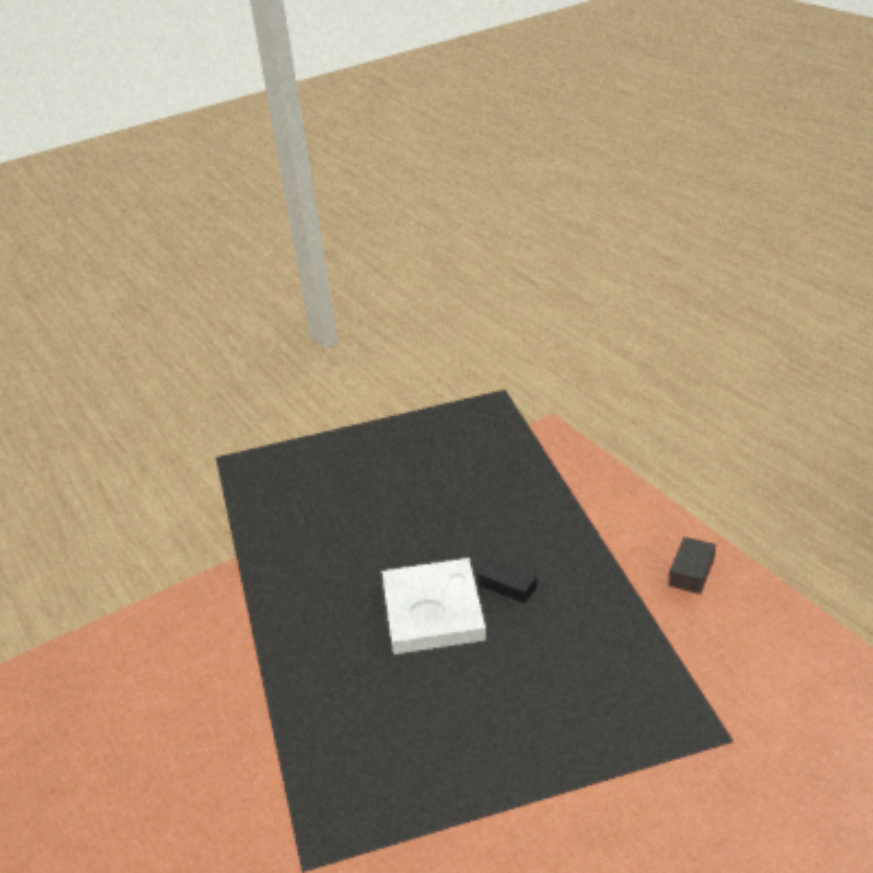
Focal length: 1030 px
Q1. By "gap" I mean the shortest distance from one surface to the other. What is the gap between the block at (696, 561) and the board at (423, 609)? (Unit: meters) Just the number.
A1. 0.212

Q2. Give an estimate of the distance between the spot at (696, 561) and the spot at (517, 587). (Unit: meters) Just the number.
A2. 0.200

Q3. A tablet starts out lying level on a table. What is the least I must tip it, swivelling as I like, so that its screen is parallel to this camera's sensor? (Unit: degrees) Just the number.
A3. 54

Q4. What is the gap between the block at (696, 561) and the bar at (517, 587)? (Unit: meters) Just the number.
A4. 0.144

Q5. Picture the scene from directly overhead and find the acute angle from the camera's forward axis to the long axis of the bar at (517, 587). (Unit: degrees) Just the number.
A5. 54

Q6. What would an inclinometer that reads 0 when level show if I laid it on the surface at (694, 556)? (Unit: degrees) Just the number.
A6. 1

